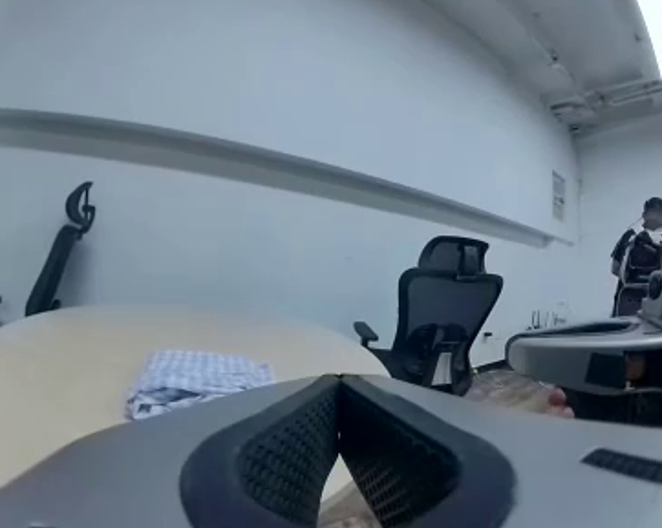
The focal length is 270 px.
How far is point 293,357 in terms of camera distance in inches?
27.18

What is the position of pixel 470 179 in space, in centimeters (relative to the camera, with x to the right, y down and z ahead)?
(106.9, -63.2, 191.0)

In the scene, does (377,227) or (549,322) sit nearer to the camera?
(377,227)

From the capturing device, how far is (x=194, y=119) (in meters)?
1.105

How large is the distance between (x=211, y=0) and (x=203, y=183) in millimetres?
1001

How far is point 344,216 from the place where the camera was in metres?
1.625

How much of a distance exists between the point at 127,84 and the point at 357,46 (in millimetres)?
1313

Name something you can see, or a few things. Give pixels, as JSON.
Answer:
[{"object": "person", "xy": [640, 253]}]

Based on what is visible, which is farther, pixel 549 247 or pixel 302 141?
pixel 549 247

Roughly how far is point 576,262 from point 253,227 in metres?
3.953

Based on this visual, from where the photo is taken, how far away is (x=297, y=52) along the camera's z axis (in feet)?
4.144

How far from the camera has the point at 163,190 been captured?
1.201 meters

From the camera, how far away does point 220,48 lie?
3.588 ft

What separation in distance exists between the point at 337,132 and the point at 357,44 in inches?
25.49

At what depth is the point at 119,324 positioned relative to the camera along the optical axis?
67.4 centimetres

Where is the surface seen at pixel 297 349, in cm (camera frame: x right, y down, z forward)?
(-9.3, 23.8, 75.0)

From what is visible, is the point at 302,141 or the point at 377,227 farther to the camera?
the point at 377,227

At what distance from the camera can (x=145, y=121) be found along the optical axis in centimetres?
101.3
